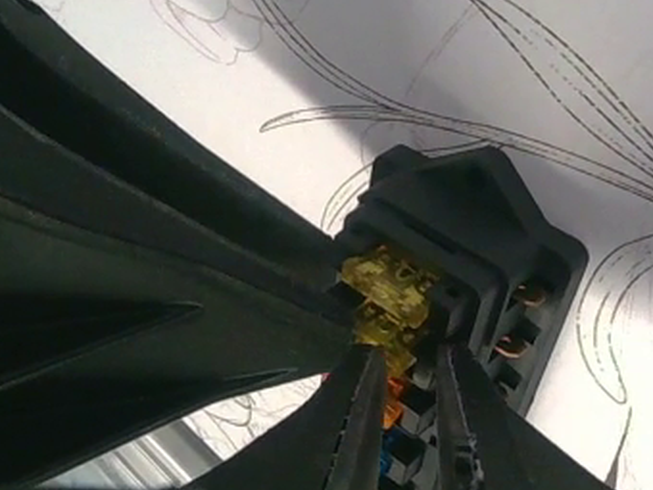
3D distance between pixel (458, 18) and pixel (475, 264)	4.9 cm
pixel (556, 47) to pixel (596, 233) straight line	3.8 cm
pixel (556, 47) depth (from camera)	13.8 cm
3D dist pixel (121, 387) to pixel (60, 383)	1.0 cm
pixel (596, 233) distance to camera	14.7 cm
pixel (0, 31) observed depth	12.5 cm
